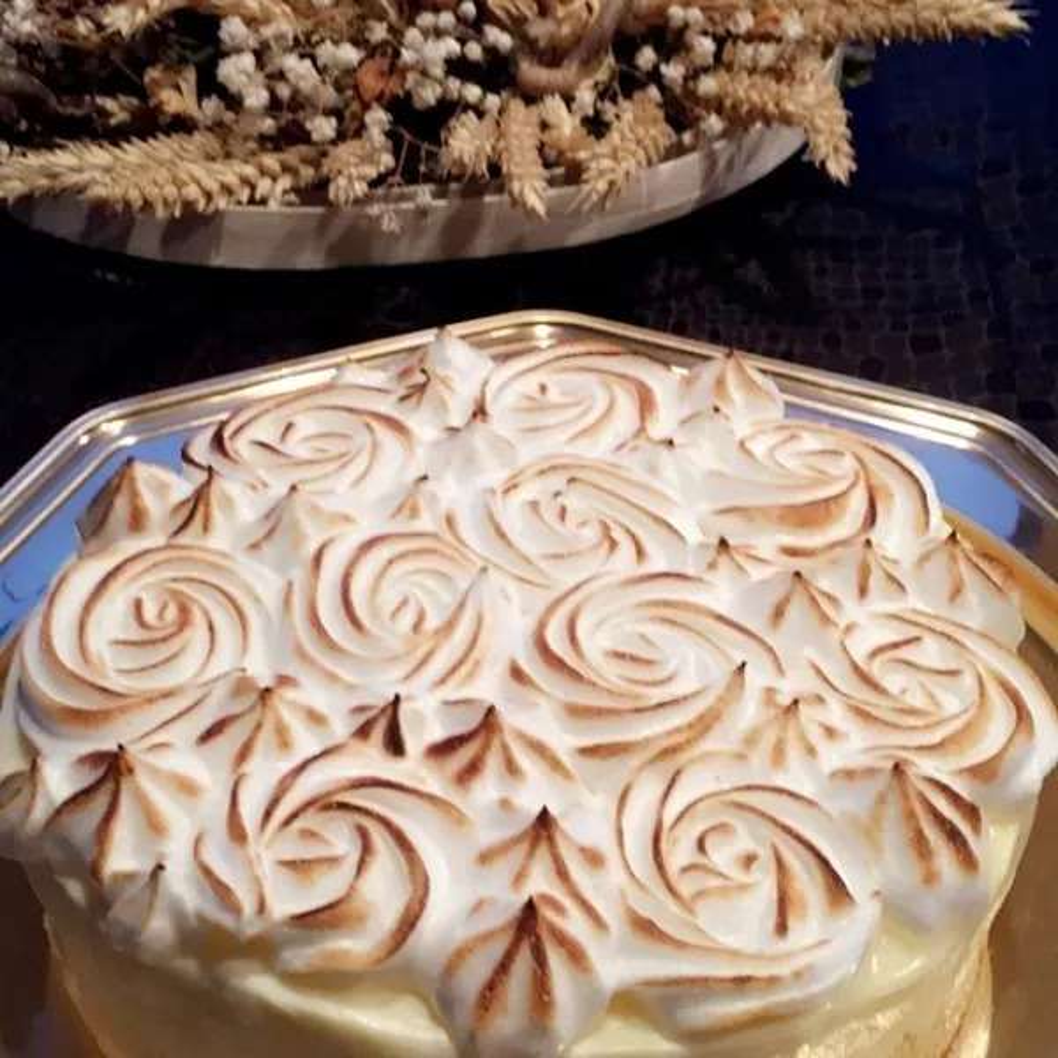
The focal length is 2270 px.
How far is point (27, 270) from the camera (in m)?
0.925
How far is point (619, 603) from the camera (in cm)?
60.5
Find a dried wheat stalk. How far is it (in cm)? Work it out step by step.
Location: (789, 110)
Opposite edges: (709, 74), (850, 138)
Span in the image = sqrt((850 - 709)^2 + (138 - 74)^2) = 155 px
Real span ≈ 5.8 cm
Depth = focal length * real span / span in the image = 2270 * 5.8 / 155 = 84.9 cm
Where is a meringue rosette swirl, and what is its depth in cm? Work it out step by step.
Location: (737, 891)
Opposite edges: (646, 767), (812, 997)
Span in the image = sqrt((812 - 646)^2 + (997 - 767)^2) = 284 px
Real span ≈ 6.8 cm
Depth = focal length * real span / span in the image = 2270 * 6.8 / 284 = 54.4 cm
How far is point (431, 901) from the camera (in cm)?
54.0
